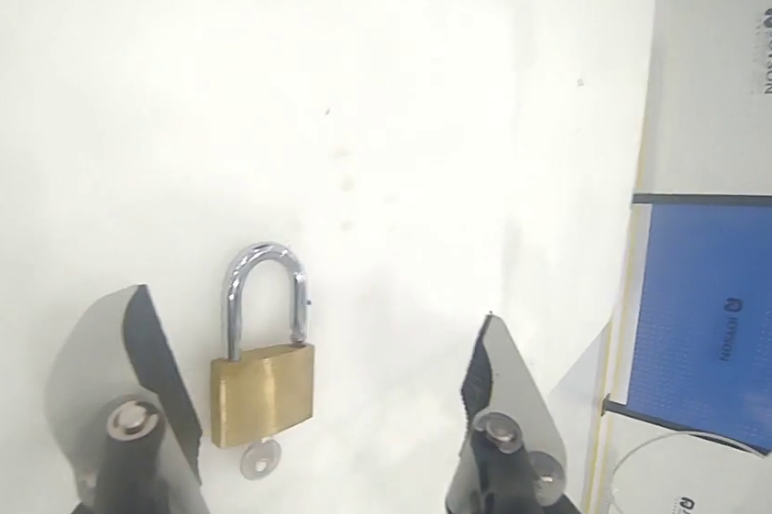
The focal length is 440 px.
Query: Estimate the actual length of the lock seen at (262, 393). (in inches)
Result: I'd say 3.1 in.
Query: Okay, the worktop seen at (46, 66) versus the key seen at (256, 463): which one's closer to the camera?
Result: The worktop is nearer.
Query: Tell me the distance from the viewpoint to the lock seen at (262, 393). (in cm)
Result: Around 17.0 cm.
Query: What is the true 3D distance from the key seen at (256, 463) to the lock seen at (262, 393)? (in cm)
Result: Around 4.2 cm, point to point.
